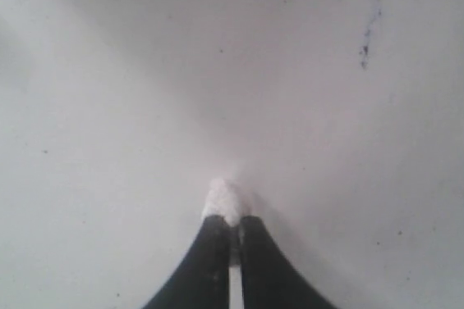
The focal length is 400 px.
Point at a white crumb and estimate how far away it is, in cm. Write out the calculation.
Position in the image: (225, 202)
Endpoints: (206, 196), (250, 208)
Span in the image = √((250 - 206)² + (208 - 196)²) = 46 px
Actual span ≈ 1.4 cm
Distance from the camera = focal length × actual span / span in the image = 400 × 1.4 / 46 = 12.2 cm
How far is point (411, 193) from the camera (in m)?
0.126
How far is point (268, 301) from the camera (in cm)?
7.5
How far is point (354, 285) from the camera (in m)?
0.133
